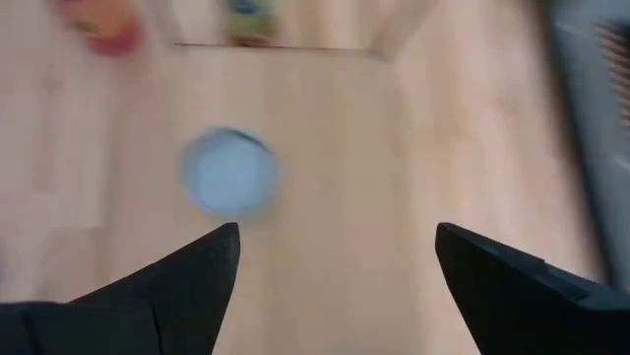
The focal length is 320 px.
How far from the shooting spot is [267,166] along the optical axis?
0.239 metres

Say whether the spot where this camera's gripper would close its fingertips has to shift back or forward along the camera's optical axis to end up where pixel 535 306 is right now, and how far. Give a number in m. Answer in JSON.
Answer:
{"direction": "back", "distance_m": 0.043}

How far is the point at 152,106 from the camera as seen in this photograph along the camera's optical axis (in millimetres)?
328

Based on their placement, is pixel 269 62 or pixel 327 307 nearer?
pixel 327 307

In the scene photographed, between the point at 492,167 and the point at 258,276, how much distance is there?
29.7 centimetres

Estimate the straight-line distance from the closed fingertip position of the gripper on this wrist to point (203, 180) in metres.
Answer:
0.149

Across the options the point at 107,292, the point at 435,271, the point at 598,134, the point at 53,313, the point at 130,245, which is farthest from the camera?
the point at 598,134

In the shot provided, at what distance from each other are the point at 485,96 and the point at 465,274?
37.9cm

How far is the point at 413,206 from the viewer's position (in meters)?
0.350

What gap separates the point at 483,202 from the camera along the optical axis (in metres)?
0.366

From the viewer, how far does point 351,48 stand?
1.253ft

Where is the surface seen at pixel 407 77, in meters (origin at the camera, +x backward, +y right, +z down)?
(-0.386, 0.114, -0.124)

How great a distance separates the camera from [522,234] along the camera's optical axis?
0.366 metres

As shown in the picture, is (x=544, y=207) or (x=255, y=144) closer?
(x=255, y=144)

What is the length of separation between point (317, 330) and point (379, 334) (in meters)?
0.065

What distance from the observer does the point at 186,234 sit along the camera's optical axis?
1.004 feet

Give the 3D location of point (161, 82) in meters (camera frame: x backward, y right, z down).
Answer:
(-0.336, -0.160, -0.103)

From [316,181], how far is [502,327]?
247mm

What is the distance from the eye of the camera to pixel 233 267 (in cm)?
9.8

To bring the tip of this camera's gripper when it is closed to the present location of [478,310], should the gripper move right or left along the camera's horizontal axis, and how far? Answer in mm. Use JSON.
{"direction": "right", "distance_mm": 34}

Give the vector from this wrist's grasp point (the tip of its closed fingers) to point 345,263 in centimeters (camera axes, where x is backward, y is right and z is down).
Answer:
(-20.0, 2.0, 6.3)

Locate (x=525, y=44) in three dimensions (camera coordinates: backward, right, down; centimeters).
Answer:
(-43.0, 28.8, -18.4)

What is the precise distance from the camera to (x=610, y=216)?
36.7 cm

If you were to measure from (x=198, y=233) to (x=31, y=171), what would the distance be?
0.542 ft

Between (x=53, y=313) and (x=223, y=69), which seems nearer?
(x=53, y=313)

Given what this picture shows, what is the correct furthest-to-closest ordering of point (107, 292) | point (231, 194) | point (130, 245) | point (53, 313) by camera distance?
point (130, 245)
point (231, 194)
point (107, 292)
point (53, 313)

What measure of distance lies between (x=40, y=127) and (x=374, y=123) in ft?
1.090
